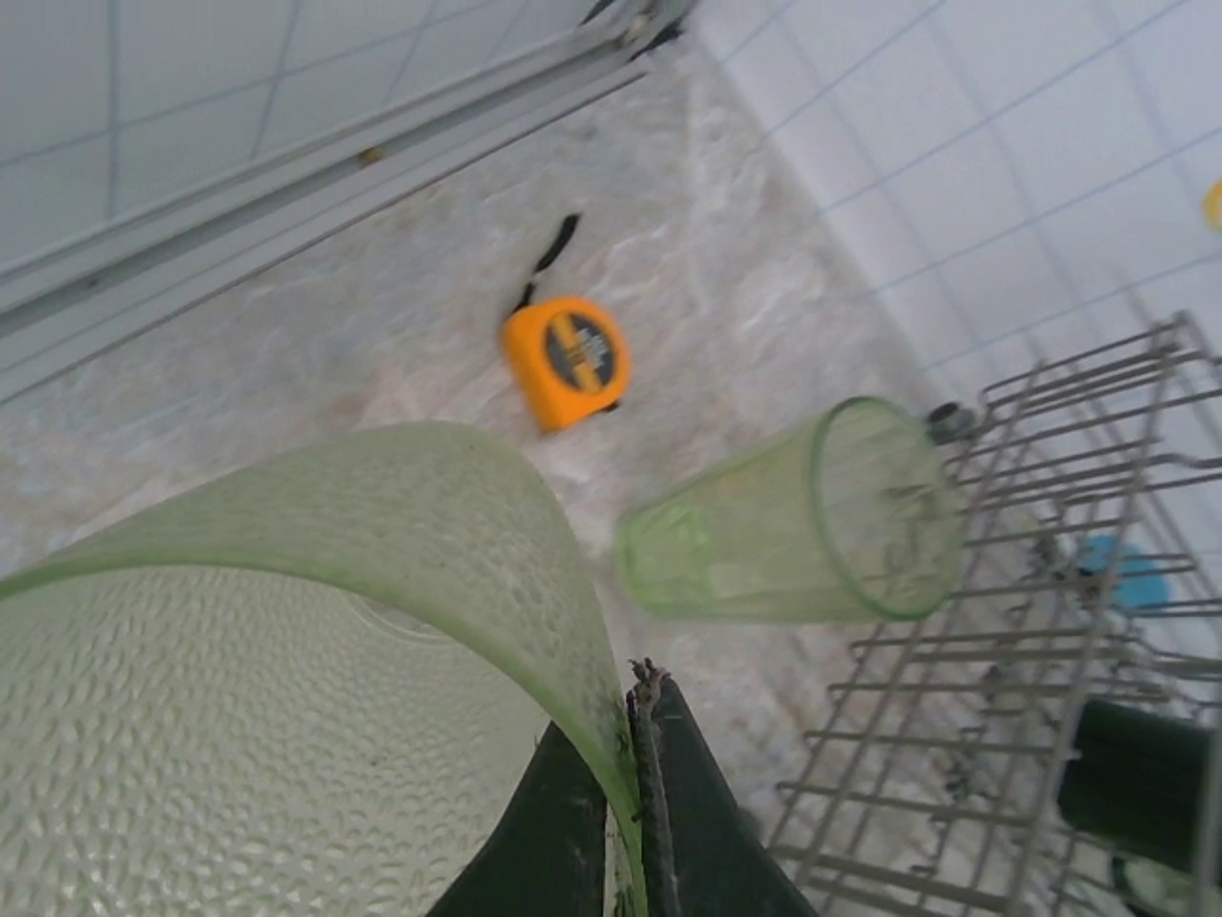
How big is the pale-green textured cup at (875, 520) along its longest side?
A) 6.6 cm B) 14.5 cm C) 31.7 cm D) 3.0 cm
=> B)
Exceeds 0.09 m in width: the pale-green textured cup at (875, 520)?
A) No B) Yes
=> A)
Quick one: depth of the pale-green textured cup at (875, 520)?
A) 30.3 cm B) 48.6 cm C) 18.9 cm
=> A)
